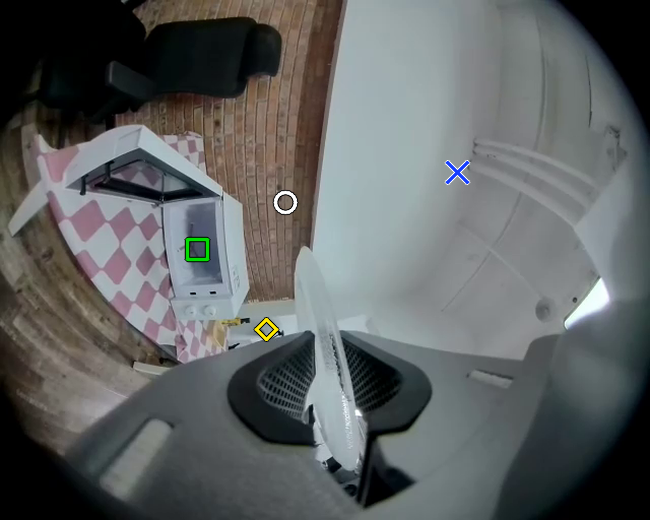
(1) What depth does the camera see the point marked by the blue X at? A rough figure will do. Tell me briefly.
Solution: Close to 107 cm.
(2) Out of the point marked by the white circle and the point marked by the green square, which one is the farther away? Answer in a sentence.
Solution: The more distant is the point marked by the white circle.
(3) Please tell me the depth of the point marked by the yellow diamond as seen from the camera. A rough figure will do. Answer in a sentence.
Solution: The camera is 162 cm from the point marked by the yellow diamond.
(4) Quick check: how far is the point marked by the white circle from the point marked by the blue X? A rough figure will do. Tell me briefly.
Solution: Best guess: 159 cm.
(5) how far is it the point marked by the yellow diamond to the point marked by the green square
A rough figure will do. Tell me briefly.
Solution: roughly 131 cm
